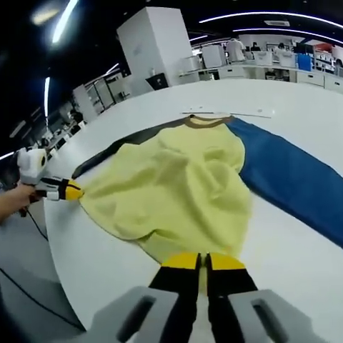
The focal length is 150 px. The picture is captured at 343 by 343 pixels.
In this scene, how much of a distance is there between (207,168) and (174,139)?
0.166 meters

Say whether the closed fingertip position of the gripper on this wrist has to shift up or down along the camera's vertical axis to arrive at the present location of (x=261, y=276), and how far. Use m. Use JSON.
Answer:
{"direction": "down", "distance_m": 0.037}

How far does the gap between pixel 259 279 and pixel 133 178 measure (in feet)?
0.760

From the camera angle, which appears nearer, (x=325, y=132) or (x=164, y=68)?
(x=325, y=132)

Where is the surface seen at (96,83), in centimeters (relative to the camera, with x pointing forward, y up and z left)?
(498.8, 368.4, 332.0)

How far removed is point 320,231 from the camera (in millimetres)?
95

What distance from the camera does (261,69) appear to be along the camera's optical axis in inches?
112.98

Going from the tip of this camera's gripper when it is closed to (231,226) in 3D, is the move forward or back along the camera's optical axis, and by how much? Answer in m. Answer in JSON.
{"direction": "forward", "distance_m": 0.031}

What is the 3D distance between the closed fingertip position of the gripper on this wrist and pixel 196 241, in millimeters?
28

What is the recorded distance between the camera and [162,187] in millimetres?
220

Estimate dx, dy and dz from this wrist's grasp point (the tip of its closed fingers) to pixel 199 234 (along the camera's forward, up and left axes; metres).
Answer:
(0.030, -0.004, 0.007)

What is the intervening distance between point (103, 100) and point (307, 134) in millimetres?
6824

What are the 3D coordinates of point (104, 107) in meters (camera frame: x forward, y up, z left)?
(5.578, 2.709, 2.947)

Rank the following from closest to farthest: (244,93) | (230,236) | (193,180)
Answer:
(230,236), (193,180), (244,93)

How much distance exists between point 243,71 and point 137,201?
2.329 metres

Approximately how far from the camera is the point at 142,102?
97.9 centimetres

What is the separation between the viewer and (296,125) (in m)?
0.247

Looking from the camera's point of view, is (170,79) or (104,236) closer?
(104,236)

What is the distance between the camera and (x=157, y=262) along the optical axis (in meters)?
0.155

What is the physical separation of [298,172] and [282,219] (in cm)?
8.7

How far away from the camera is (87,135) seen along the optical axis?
94.1 centimetres

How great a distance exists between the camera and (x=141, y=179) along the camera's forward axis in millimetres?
247

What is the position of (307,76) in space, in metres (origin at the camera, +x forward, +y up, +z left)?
(1.007, 1.296, -1.597)

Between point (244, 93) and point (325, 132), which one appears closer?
point (325, 132)

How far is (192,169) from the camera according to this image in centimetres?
20.3

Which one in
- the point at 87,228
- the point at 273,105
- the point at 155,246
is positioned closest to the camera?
the point at 155,246

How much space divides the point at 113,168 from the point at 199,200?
10.00 inches
